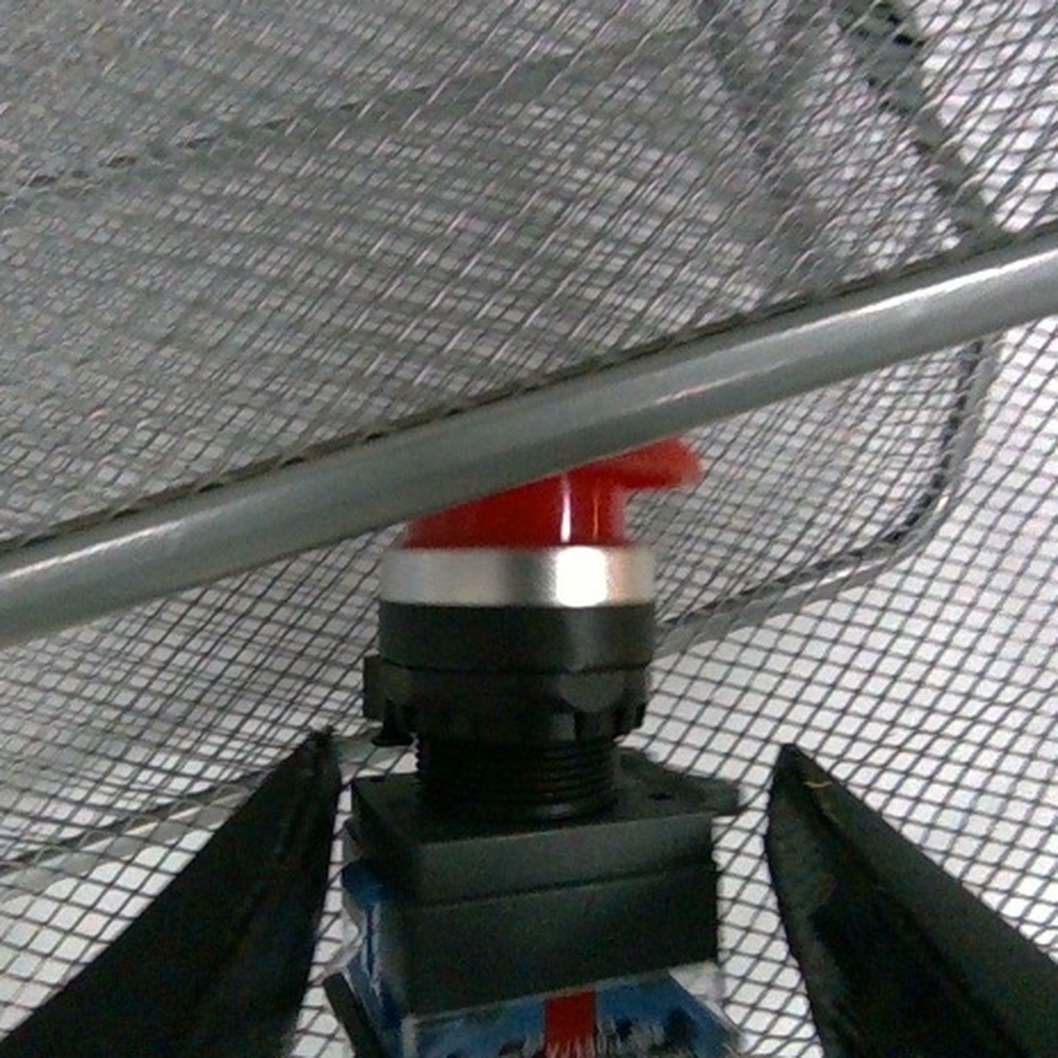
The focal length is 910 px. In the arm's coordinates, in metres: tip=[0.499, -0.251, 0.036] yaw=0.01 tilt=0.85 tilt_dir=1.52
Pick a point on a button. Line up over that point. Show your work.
Button: at (521, 673)
Going straight down, the gripper lands at: (537, 738)
Error right in the picture ≈ -0.004 m
Error up in the picture ≈ 0.004 m
Picture right, in the arm's axes = (cos(yaw), sin(yaw)) = (cos(0.01), sin(0.01)) = (1.000, 0.010)
Picture up, in the arm's axes = (-sin(yaw), cos(yaw)) = (-0.010, 1.000)
Move = error right × picture right + error up × picture up = -0.004 × (1.000, 0.010) + 0.004 × (-0.010, 1.000) = (-0.004, 0.004) m
New position = tip + move = (0.499, -0.251) + (-0.004, 0.004) = (0.495, -0.247) m
Length of the move = √((-0.004)² + 0.004²) = 0.006 m
Lined up to begin with (within 0.02 m)? 0.006 < 0.02, so yes
